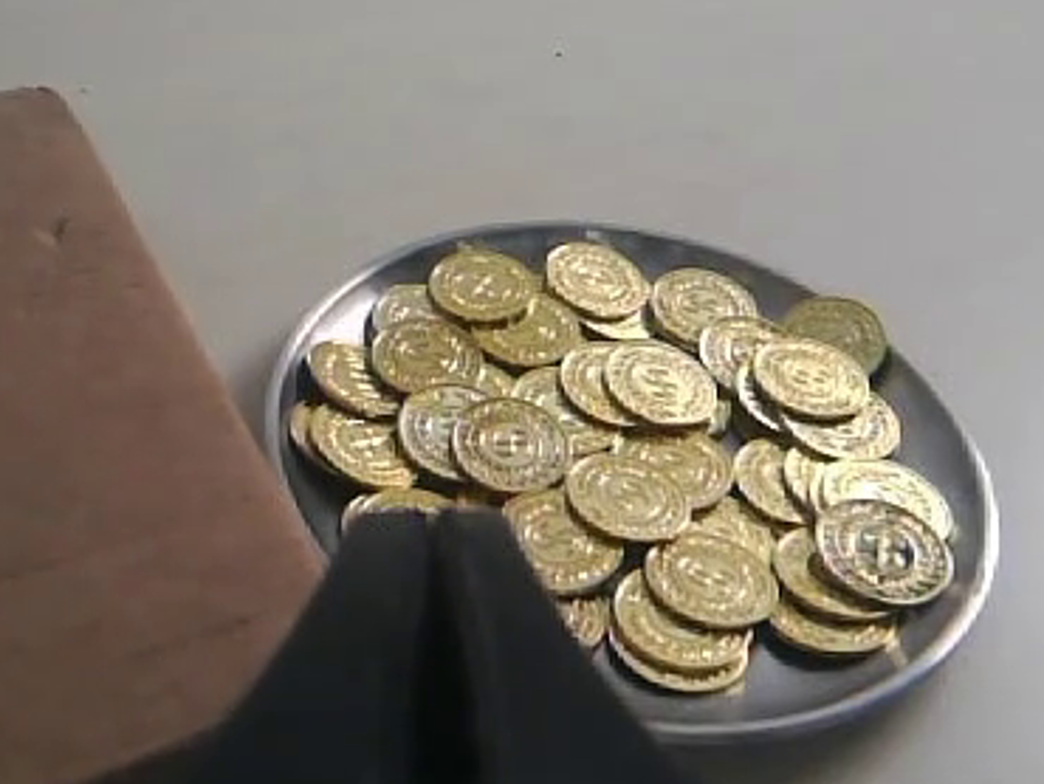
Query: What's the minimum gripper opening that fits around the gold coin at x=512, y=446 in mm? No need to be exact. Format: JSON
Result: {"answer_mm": 33}
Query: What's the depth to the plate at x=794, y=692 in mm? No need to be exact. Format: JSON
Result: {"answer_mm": 338}
